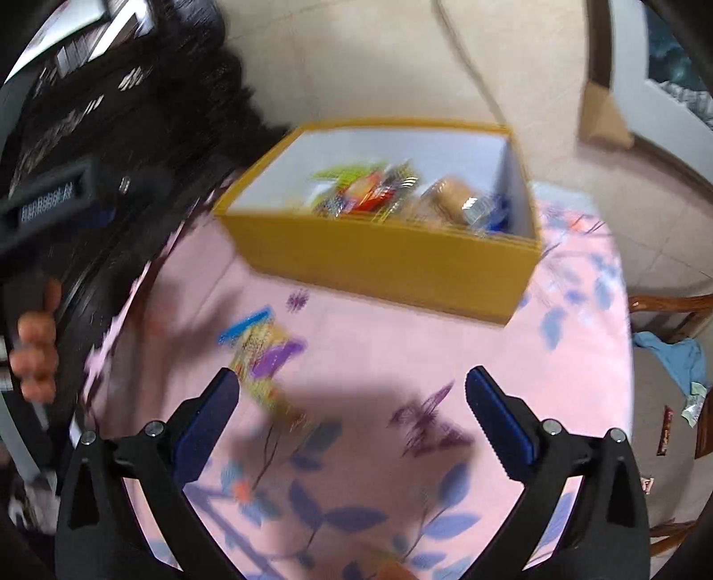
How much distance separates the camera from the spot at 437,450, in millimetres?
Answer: Its depth is about 202 millimetres.
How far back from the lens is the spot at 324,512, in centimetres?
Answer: Somewhere near 18.3 centimetres.
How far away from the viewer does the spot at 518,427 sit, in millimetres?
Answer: Looks like 65 millimetres.
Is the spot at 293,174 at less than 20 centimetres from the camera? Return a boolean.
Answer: False
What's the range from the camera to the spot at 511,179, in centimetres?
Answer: Maybe 27.6 centimetres.
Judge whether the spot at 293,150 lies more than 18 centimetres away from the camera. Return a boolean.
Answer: True
